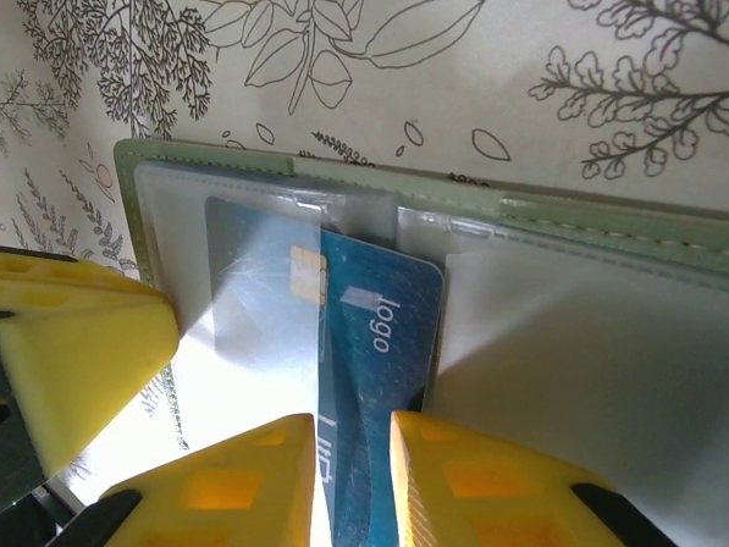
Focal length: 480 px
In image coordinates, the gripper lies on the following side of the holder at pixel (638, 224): left.
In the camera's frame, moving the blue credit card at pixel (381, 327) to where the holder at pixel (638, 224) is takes 1.3 in to the right, 0.7 in up and 1.1 in back.
